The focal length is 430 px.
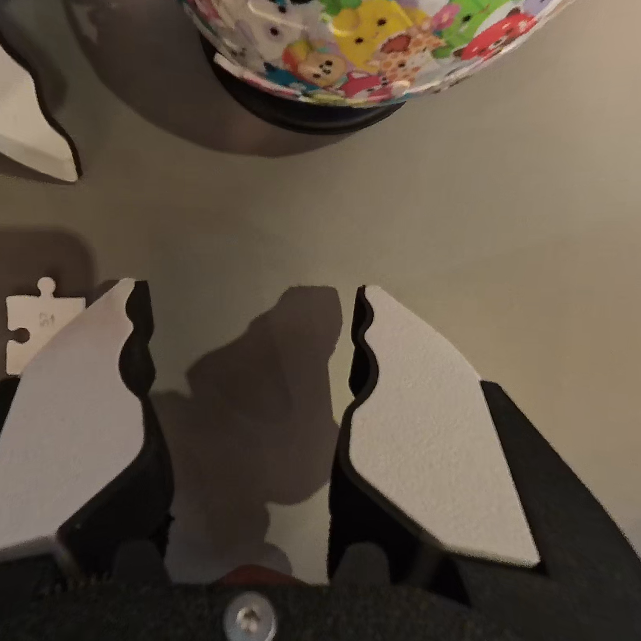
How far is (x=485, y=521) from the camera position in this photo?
6.8 centimetres

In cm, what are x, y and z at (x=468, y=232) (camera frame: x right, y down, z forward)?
(5.4, -3.3, 17.4)

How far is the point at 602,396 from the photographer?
0.18 meters

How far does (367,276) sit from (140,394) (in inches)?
3.79

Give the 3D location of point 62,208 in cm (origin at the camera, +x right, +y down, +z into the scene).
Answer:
(-9.3, -4.0, 14.3)

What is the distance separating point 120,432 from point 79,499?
0.01 m

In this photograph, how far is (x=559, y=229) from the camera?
182 mm

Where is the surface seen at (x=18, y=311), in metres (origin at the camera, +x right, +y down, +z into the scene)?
(-0.105, -0.003, 0.135)

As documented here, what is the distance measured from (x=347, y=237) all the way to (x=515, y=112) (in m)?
0.08

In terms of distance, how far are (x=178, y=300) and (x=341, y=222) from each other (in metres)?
0.07

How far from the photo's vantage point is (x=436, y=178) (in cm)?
17.3

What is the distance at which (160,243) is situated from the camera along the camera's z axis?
0.15 metres

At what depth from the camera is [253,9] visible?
87 mm

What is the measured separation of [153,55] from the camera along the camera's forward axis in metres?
0.15

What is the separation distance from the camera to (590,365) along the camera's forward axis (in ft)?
0.59

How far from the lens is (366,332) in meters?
0.11

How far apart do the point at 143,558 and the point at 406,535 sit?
3.7cm
